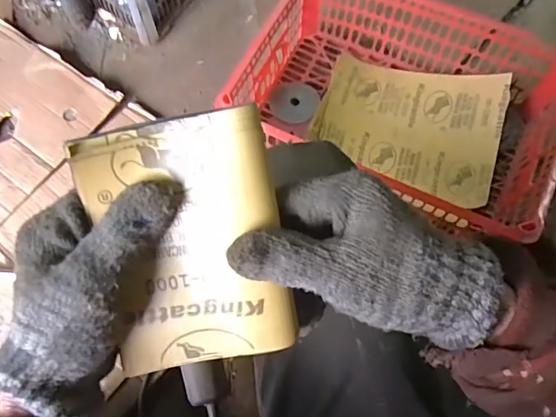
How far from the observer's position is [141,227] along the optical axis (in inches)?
9.64

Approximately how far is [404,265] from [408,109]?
0.563 m

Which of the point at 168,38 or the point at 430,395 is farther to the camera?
the point at 168,38

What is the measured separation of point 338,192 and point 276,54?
527mm

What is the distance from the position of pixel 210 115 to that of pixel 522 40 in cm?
59.6

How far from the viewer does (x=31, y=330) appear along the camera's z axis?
0.754 feet

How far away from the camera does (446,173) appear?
0.706 meters

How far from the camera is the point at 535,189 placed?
0.602 meters

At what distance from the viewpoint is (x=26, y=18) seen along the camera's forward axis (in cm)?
81.7

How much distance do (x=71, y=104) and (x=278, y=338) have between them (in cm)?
64.8

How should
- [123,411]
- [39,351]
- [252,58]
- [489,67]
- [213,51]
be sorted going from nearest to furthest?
[39,351], [123,411], [252,58], [489,67], [213,51]

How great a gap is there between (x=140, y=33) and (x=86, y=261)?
2.170 feet

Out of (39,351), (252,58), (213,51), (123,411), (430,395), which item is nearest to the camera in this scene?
(39,351)

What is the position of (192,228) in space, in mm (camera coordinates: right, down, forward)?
(-51, 12, 262)

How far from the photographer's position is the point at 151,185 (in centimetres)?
24.3

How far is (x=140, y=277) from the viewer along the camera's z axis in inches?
10.54

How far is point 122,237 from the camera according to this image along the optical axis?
23.8cm

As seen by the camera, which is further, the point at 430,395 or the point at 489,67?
the point at 489,67

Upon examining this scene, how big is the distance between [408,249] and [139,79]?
27.21 inches

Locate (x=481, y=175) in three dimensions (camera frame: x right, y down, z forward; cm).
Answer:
(30.2, -4.9, 69.6)

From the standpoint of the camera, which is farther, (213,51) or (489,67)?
(213,51)

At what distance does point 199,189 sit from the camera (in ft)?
0.836

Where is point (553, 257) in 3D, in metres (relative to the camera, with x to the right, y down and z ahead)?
(0.383, 0.069, 0.660)
